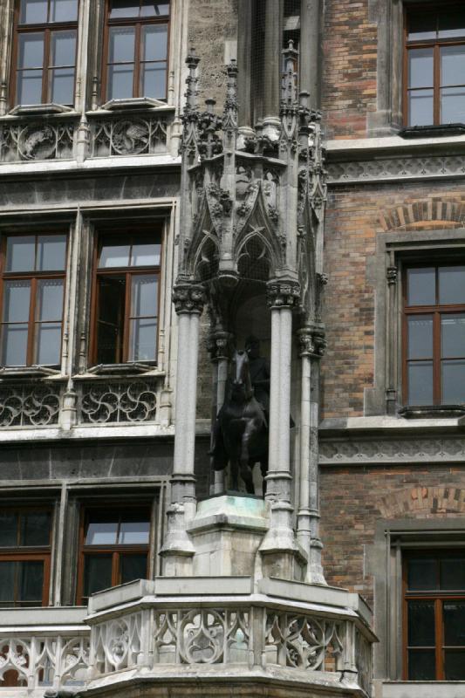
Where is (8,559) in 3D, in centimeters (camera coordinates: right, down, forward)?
(-248, 233, 2156)

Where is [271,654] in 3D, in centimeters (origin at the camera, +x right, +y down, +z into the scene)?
(36, 281, 1786)

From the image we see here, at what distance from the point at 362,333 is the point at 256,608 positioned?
15.2 ft

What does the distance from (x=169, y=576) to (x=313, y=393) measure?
3337mm

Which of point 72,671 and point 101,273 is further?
point 101,273

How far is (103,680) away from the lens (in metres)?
18.2

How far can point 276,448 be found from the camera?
1975 centimetres

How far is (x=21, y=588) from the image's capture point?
70.3 ft

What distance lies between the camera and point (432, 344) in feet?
70.7

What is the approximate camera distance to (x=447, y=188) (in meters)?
21.8

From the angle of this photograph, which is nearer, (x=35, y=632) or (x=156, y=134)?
(x=35, y=632)

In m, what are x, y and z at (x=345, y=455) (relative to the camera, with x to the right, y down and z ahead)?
(1.23, 1.16, 21.08)

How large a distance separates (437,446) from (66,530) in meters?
4.17

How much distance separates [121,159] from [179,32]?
5.64 ft

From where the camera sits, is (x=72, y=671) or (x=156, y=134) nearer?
(x=72, y=671)

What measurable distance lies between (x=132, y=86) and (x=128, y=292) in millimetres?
2543

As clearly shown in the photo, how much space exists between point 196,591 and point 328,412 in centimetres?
396

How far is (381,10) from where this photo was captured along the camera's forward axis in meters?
22.6

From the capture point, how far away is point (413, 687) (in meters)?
20.0

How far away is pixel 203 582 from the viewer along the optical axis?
707 inches

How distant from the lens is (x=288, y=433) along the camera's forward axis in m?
19.8
